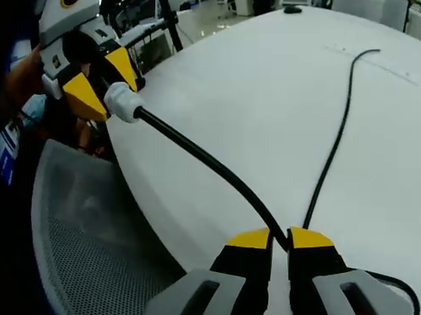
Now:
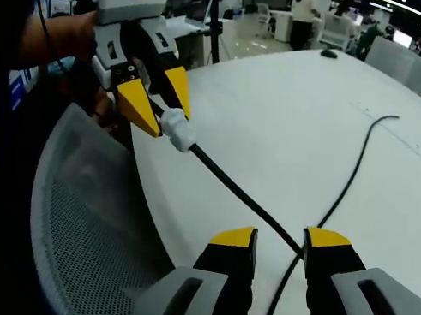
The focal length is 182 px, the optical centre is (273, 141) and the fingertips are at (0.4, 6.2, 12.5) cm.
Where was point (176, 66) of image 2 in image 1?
[116, 48]
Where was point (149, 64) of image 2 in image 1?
[94, 60]
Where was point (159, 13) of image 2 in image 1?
[94, 13]
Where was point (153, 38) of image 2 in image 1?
[92, 36]
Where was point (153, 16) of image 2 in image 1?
[91, 18]
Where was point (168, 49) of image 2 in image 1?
[107, 38]
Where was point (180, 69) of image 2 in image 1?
[120, 50]
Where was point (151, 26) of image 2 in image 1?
[90, 27]
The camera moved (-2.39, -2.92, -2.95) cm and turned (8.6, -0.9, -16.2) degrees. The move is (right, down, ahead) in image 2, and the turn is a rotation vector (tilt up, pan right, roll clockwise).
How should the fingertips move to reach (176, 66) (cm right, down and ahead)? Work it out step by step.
Same point in image 1: (116, 48)
Lens distortion: too large to triangulate
Depth: about 14.0 cm
Right of the camera: about -8.9 cm
Down from the camera: about -6.9 cm
From the fingertips = (right, down, depth) - fingertips = (-8.9, -6.9, 14.0) - (0.4, 6.2, 12.5) = (-9.3, -13.1, 1.5) cm
Between the fingers? no
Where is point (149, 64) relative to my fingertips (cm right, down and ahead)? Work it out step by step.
Same point in image 1: (94, 60)
Lens distortion: too large to triangulate
Depth: about 13.4 cm
Right of the camera: about -11.9 cm
Down from the camera: about -7.4 cm
From the fingertips = (right, down, depth) - fingertips = (-11.9, -7.4, 13.4) - (0.4, 6.2, 12.5) = (-12.3, -13.6, 0.9) cm
Between the fingers? no
